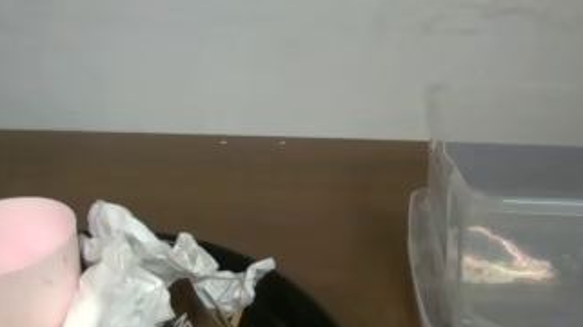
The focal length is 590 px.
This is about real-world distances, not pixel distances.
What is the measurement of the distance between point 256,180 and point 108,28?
228 millimetres

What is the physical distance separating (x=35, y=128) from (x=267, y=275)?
0.430 metres

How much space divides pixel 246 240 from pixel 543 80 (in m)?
0.336

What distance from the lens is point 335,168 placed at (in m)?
0.568

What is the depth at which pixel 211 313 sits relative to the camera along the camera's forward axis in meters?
0.314

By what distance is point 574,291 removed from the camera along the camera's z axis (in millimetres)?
323

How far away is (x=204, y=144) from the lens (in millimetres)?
623

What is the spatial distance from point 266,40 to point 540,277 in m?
0.369

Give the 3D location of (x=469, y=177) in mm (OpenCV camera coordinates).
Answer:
(143, 12, 478)

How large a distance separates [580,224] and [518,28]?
323 mm

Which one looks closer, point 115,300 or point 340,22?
point 115,300

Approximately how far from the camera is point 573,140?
463mm

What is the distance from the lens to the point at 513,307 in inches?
13.27

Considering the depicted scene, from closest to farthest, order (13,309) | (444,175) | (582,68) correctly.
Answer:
(13,309) < (444,175) < (582,68)

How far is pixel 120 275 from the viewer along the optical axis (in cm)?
30.3

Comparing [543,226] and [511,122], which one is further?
[511,122]

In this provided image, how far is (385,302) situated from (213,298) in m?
0.118

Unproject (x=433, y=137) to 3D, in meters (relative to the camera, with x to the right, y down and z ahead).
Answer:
(0.089, -0.016, 0.373)

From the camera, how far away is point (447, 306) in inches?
14.04

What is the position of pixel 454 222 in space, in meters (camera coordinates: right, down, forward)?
(0.085, 0.031, 0.308)

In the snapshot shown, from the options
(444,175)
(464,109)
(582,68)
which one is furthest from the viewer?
(582,68)

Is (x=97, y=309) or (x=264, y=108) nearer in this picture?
(x=97, y=309)

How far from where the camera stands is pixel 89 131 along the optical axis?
2.181ft
